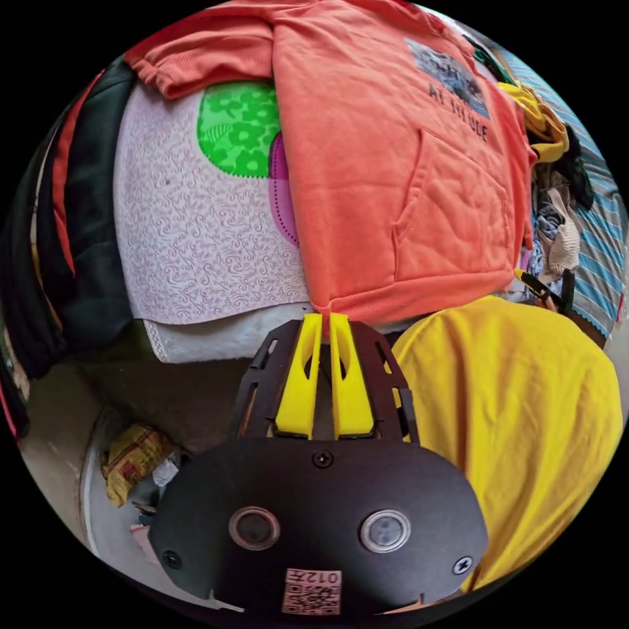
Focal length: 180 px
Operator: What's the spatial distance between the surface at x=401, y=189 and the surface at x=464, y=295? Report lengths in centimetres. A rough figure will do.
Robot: 23 centimetres
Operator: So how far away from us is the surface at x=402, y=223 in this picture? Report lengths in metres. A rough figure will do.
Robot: 0.20 metres
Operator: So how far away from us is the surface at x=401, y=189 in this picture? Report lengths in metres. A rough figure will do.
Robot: 0.18 metres
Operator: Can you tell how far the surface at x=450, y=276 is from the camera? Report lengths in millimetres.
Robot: 250 millimetres
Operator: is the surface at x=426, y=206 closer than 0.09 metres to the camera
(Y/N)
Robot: N
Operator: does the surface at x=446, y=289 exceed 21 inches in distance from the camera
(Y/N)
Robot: N
